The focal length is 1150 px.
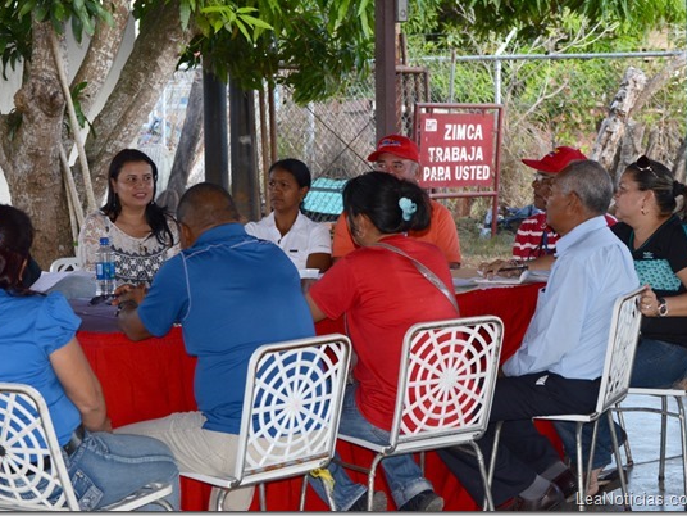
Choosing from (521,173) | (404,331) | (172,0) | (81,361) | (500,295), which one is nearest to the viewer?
(81,361)

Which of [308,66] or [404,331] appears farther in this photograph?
[308,66]

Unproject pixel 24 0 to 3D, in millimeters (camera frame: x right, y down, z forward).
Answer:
(-1607, -1296, 5768)

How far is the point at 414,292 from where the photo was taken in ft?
12.1

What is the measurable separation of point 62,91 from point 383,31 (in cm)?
177

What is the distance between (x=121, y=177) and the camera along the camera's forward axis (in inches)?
195

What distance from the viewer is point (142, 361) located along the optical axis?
358cm

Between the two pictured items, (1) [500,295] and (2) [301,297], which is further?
(1) [500,295]

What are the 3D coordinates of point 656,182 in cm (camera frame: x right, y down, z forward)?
(124, -30, 454)

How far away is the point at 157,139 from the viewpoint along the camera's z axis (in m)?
11.9

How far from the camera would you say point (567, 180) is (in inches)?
167

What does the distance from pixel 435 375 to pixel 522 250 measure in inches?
87.9

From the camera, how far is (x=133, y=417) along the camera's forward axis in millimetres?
3628

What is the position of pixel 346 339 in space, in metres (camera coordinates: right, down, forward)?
(0.01, 0.23, 3.31)

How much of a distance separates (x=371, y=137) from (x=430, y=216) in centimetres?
673

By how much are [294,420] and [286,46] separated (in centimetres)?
536

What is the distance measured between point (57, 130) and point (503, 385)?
3.35m

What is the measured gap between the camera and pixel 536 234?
5.77 metres

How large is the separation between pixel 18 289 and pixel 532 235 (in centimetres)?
336

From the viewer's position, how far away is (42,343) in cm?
293

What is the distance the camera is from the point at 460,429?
146 inches

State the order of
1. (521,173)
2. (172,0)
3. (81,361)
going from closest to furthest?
(81,361) → (172,0) → (521,173)

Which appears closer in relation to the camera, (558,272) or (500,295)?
(558,272)
